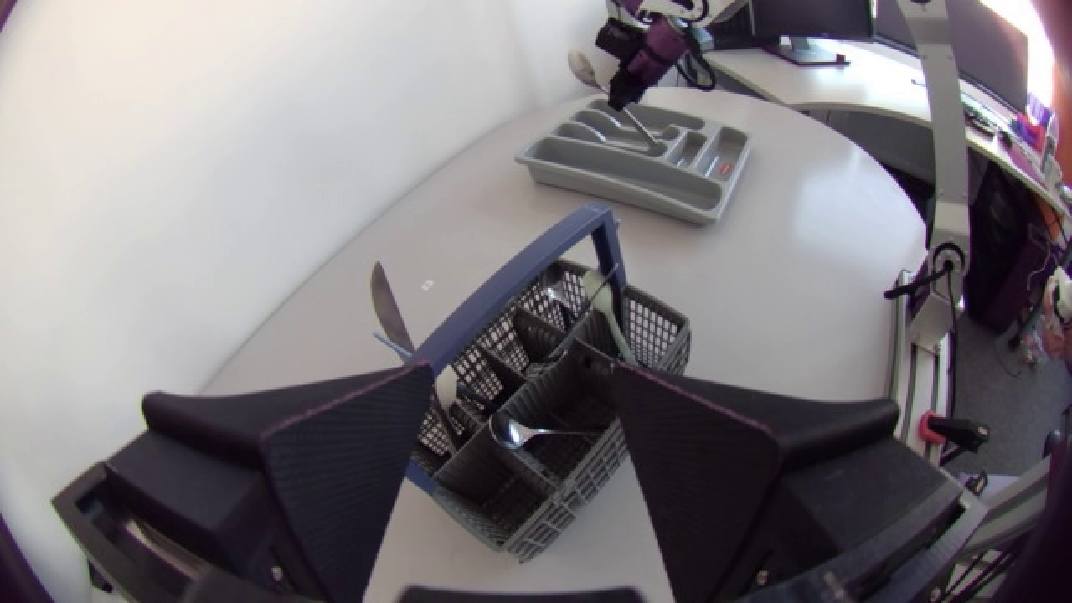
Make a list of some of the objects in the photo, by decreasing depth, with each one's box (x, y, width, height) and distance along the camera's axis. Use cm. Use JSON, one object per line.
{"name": "gray cutlery tray", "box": [516, 99, 234, 125], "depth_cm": 53.7}
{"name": "gray dishwasher cutlery basket", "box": [407, 204, 283, 357], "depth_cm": 35.7}
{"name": "metal knife", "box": [370, 261, 94, 193], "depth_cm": 28.0}

